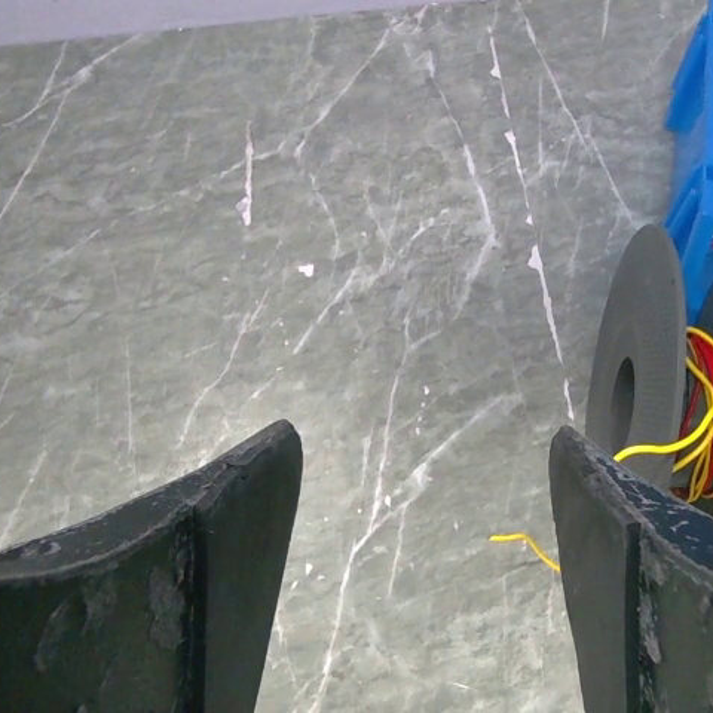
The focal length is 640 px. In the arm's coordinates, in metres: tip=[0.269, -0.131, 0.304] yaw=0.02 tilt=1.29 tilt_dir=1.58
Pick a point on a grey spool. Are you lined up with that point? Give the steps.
Grey spool: pixel (639, 357)
Going straight down, the gripper lands at: (429, 565)
Offset right in the image ≈ 0.097 m
Offset up in the image ≈ 0.078 m
Image right, in the arm's axes = (cos(yaw), sin(yaw)) = (cos(0.02), sin(0.02)) = (1.000, 0.020)
Image up, in the arm's axes = (-sin(yaw), cos(yaw)) = (-0.020, 1.000)
Move = offset right × image right + offset up × image up = 0.097 × (1.000, 0.020) + 0.078 × (-0.020, 1.000) = (0.095, 0.080) m
New position = tip + move = (0.269, -0.131) + (0.095, 0.080) = (0.364, -0.051) m
Distance to move = √(0.095² + 0.080²) = 0.124 m
Lined up (within 0.02 m)? 0.124 ≥ 0.02, so no
